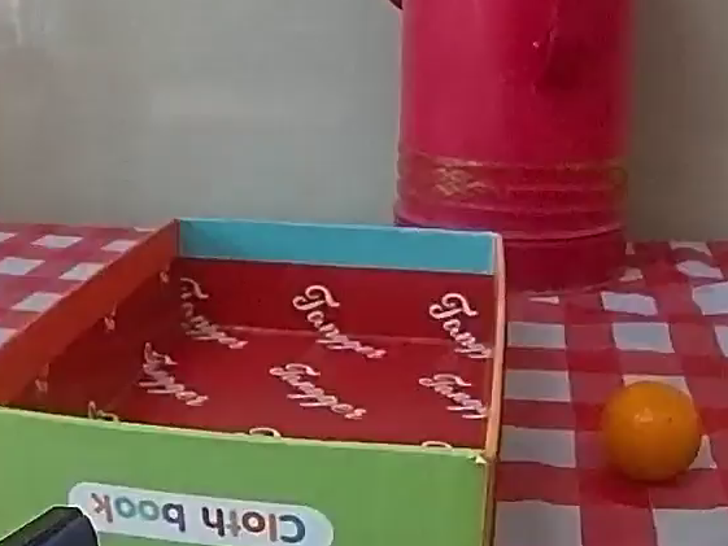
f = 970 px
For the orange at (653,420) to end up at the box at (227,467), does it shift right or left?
Left

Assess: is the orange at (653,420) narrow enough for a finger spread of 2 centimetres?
No

